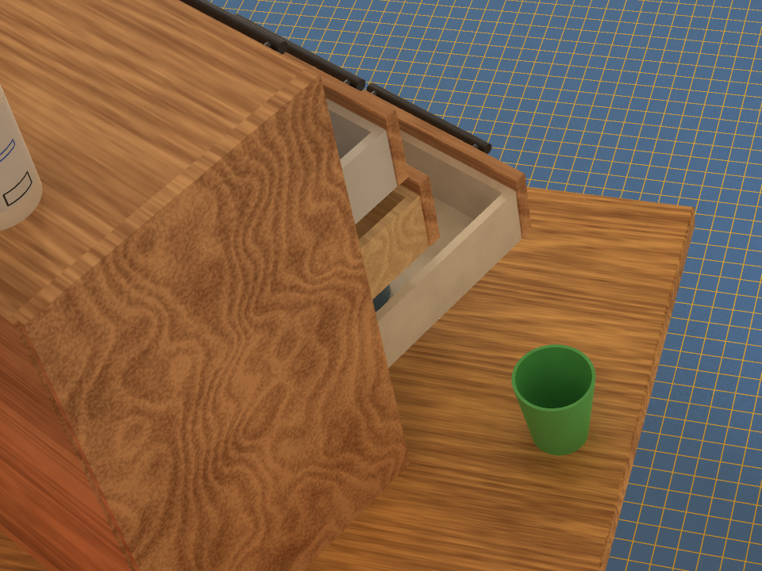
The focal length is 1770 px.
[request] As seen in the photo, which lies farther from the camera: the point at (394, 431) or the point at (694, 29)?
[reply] the point at (694, 29)
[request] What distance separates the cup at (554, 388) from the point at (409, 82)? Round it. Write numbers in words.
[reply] one hundred forty-seven centimetres
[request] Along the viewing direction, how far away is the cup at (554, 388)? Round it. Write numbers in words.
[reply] one hundred fifty-five centimetres
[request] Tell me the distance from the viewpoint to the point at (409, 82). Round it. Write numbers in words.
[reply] two hundred ninety-five centimetres
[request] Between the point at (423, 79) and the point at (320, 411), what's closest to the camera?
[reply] the point at (320, 411)
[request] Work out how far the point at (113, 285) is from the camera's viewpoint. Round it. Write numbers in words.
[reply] one hundred fifteen centimetres
